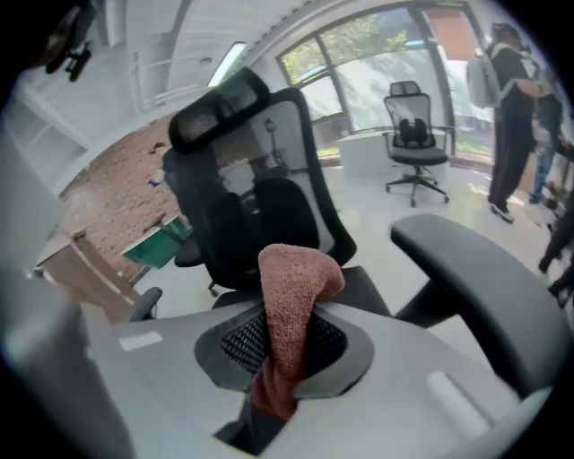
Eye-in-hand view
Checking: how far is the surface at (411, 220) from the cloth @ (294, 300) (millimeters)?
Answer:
183 mm
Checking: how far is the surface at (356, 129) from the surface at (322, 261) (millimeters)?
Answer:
2912 mm
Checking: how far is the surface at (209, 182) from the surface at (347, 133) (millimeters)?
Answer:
2805 mm
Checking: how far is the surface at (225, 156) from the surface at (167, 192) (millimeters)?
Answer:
2891 mm
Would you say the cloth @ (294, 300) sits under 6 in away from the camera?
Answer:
yes
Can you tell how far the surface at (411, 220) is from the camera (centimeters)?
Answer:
14.3 cm
